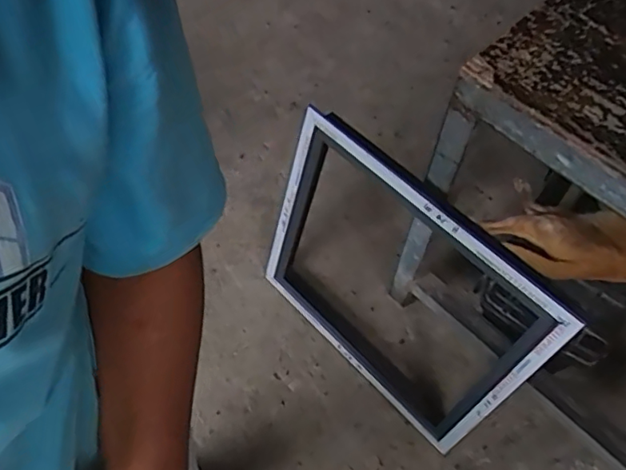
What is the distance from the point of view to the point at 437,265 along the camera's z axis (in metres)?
1.512

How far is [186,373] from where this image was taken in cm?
36.6

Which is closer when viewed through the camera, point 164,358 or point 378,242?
point 164,358

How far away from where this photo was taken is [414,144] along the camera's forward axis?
5.307 ft

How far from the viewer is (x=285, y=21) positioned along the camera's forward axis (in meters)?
2.008

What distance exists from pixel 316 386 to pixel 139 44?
114.9 cm

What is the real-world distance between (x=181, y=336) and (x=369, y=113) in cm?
146.5

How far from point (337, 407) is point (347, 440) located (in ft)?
0.241

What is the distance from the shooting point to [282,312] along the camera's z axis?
134.6 cm

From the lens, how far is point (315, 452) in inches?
46.83

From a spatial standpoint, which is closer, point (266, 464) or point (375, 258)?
point (266, 464)

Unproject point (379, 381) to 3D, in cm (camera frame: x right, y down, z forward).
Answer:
(15.5, 34.1, 127.0)

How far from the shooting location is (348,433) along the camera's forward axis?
48.07 inches

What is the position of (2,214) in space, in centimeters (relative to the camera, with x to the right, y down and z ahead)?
(-10.3, -0.7, 18.1)

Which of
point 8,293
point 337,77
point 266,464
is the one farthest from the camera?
point 337,77

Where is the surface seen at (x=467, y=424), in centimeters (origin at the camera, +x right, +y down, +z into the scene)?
(31.7, 38.8, 112.1)

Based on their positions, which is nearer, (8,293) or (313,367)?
(8,293)

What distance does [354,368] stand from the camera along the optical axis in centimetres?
128.6

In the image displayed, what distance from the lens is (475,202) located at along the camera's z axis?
1.673 m

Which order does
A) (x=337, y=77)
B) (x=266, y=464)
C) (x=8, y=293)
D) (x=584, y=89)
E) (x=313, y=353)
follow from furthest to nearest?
(x=337, y=77), (x=313, y=353), (x=266, y=464), (x=584, y=89), (x=8, y=293)

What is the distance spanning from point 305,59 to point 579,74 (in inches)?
51.10

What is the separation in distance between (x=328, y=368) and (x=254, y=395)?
18.3 cm

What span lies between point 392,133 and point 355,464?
954 millimetres
